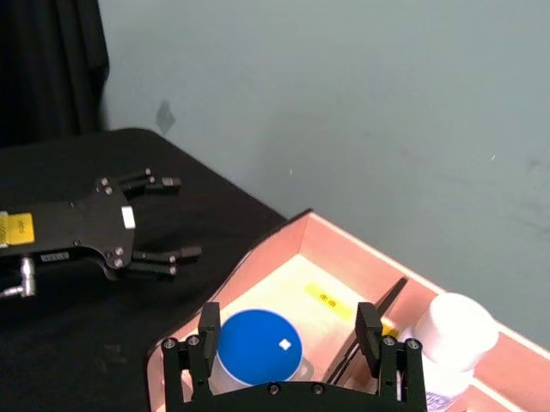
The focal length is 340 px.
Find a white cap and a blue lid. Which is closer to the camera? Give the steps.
White cap: at (457, 330), depth ≈ 17.5 cm
Blue lid: at (260, 345), depth ≈ 20.3 cm
Compare the depths: 17.5 < 20.3
Answer: white cap
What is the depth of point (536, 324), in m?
0.373
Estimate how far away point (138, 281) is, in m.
0.401
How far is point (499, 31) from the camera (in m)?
0.308
